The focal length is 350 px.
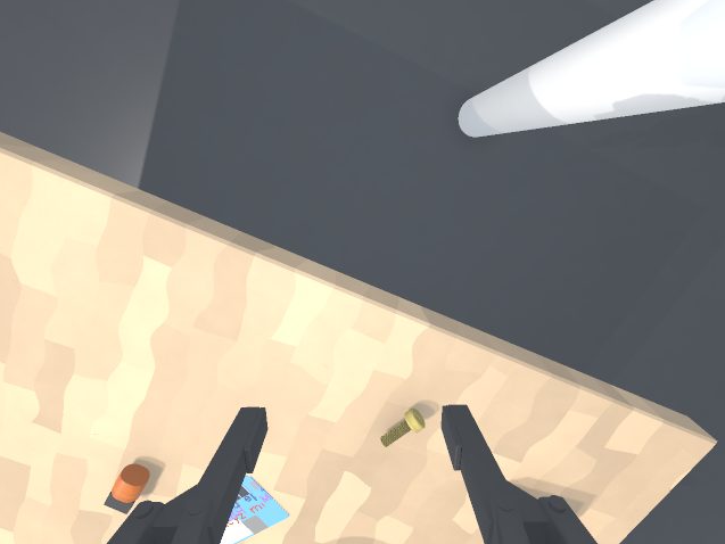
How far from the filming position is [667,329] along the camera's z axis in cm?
101.3

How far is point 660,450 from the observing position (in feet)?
0.864

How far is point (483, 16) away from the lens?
30.64 inches

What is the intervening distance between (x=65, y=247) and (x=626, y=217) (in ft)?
3.665

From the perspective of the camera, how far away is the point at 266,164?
88.8 cm

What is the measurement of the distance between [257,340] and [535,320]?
96.1cm

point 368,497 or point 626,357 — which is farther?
point 626,357

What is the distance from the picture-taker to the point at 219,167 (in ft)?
2.931

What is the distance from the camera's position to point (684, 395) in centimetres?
108.3

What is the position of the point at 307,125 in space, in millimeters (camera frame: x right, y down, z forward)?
(-133, -355, 857)

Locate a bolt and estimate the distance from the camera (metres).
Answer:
(403, 427), 0.249 metres

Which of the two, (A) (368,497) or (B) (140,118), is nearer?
(A) (368,497)

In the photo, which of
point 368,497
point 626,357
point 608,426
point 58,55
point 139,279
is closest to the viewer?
point 139,279

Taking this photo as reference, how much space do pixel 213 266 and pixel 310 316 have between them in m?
0.069

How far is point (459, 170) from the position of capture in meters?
0.883

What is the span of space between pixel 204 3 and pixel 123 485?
3.048ft

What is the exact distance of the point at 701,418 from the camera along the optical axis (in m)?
1.108

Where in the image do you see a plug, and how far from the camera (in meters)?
(128, 487), 0.263 meters

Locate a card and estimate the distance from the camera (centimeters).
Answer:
[252, 513], 29.2 centimeters

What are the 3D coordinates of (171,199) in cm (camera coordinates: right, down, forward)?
(-50.0, -18.9, 92.2)
